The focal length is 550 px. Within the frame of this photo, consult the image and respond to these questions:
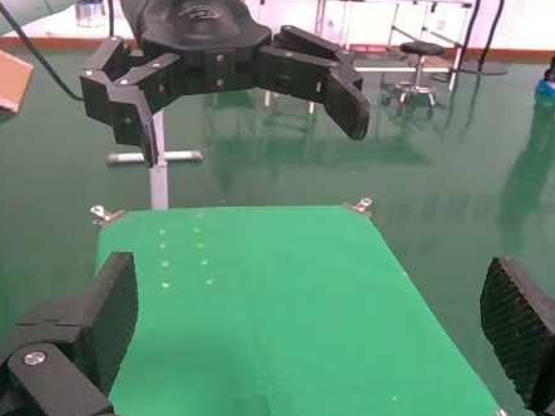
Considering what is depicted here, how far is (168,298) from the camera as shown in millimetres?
998

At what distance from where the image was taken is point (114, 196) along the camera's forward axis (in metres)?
2.48

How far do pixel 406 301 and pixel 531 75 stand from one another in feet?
14.69

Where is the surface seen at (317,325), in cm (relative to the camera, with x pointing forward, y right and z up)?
(94.8, 7.0, -20.6)

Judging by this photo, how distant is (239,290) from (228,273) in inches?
2.17

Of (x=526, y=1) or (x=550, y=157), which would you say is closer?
(x=550, y=157)

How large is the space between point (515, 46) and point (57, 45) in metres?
3.97

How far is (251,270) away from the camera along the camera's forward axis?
42.62 inches

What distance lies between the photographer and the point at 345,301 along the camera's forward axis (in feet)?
3.30

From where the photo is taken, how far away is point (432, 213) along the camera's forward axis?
2.70m

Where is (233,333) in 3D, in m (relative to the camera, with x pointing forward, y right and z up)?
(0.920, -0.075, -0.215)

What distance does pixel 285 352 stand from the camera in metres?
0.88

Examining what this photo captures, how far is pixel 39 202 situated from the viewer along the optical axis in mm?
2395

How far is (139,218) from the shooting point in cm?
124.9

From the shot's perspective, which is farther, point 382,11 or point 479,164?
point 382,11

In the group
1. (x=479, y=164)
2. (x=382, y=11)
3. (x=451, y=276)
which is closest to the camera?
(x=451, y=276)

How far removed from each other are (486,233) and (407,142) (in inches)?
43.39

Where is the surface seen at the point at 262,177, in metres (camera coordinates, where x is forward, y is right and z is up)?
(3.049, -0.084, 0.166)

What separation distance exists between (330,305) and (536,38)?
4883 millimetres

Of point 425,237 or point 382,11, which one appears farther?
point 382,11

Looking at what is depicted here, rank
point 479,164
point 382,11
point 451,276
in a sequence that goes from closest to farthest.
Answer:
point 451,276
point 479,164
point 382,11

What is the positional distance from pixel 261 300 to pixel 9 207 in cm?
176.9

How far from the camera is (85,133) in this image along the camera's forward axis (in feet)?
10.25
